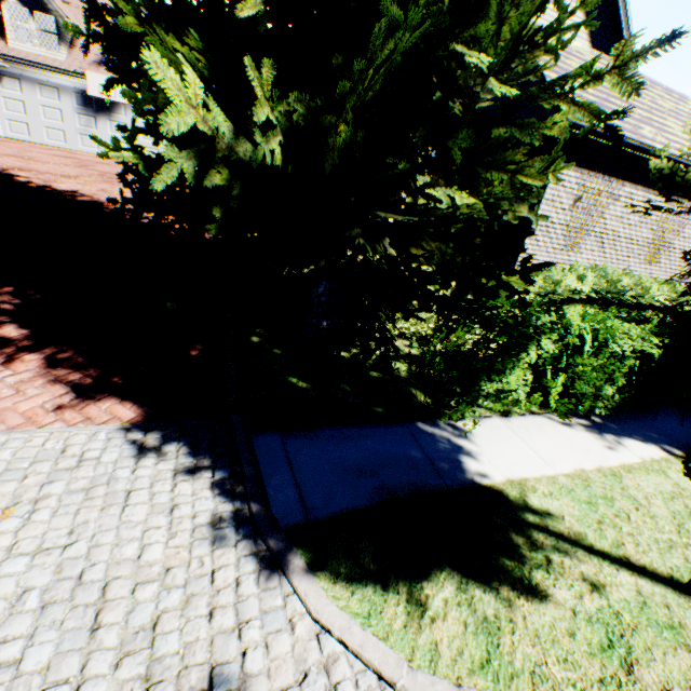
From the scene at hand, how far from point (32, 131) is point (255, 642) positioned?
990 inches

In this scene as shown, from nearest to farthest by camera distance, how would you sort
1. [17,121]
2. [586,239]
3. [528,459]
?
[528,459], [586,239], [17,121]

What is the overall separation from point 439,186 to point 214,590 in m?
4.46

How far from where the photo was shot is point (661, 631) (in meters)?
2.90

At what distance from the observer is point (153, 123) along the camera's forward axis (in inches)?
192

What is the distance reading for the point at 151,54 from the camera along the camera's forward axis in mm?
2121

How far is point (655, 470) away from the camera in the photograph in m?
4.94

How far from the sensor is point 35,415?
149 inches

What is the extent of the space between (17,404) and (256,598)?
11.4ft

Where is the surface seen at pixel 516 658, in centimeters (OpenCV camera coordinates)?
(125, 228, 252)

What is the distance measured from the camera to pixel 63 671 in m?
2.06

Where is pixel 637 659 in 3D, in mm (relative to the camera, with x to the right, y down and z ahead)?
(2259, 2426, 2672)

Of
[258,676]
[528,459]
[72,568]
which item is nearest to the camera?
[258,676]

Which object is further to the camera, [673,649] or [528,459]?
[528,459]

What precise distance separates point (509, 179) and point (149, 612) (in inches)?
193

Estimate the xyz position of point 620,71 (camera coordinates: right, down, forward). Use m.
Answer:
(2.31, -2.30, 2.90)

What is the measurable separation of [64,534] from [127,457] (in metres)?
0.88

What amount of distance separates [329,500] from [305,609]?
3.17 feet

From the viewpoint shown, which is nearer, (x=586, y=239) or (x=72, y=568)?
(x=72, y=568)

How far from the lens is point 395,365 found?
6098 millimetres

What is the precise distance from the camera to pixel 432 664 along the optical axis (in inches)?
94.2

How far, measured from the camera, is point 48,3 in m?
15.5

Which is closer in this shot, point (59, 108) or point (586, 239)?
point (586, 239)
